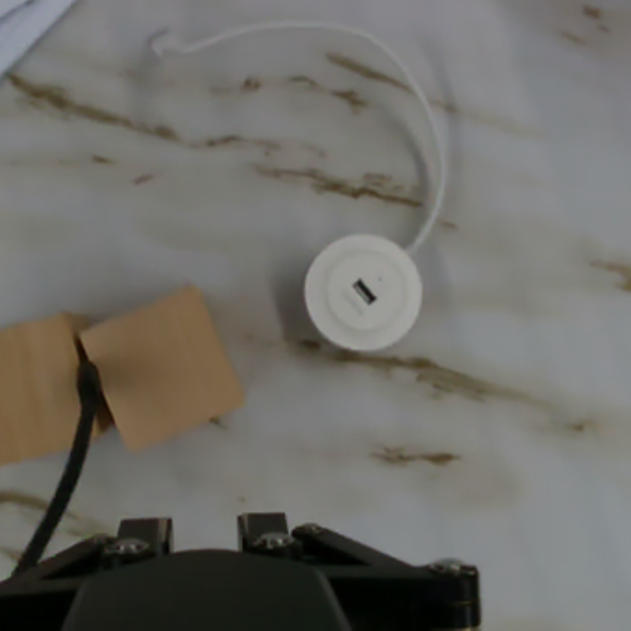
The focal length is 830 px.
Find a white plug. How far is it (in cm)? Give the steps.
Location: (361, 276)
Edge pixels: (363, 235), (363, 350)
Size in pixels = 350 − 235 = 115 px
Physical size ≈ 5.9 cm
Distance from the camera = focal length × physical size ÷ size in pixels = 830 × 5.9 ÷ 115 = 42.6 cm
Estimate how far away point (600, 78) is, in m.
0.446
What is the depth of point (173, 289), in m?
0.447
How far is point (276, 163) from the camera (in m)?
0.448
